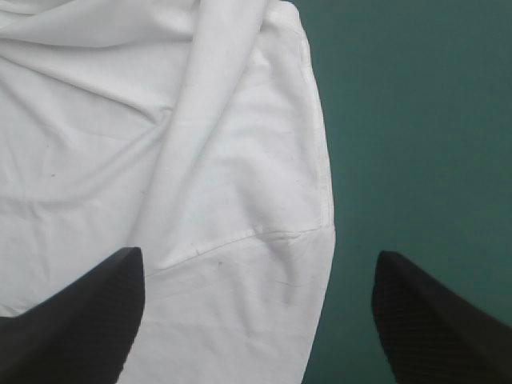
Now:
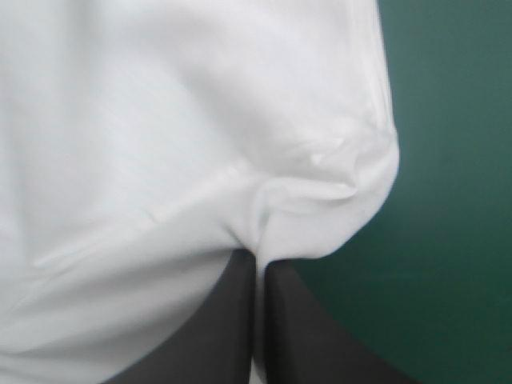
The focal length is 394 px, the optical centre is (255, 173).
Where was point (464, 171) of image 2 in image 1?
[366, 259]
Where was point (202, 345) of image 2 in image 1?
on the gripper
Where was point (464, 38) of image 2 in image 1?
[369, 197]
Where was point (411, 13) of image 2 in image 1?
[347, 181]
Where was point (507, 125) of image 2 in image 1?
[387, 240]
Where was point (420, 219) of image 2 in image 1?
[343, 281]
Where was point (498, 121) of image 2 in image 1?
[383, 237]
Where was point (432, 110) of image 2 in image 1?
[353, 226]
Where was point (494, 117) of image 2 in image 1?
[381, 235]
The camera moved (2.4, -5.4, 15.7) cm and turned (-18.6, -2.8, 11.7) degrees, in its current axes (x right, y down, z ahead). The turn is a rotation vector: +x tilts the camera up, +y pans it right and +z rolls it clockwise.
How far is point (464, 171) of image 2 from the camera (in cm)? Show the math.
Same point in image 1: (366, 259)
Lens distortion: small
Corrected for the turn = (366, 259) rotated by (18.6, 2.8, -11.7) degrees = (388, 104)
Shift in x = 388 - 464 = -76 px
Pixels from centre = 388 - 255 = 133 px
Depth = (focal length * move right - pixels from centre * move ahead) / shift = (394 * 2.4 - 133 * 15.7) / (-76) = (945.6 - 2088.1) / (-76) = -1142.5 / (-76) = 15.0 cm
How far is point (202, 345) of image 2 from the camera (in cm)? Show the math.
Same point in image 1: it moves with the camera, so can't triangulate
Depth by eye ≈ 7.0 cm
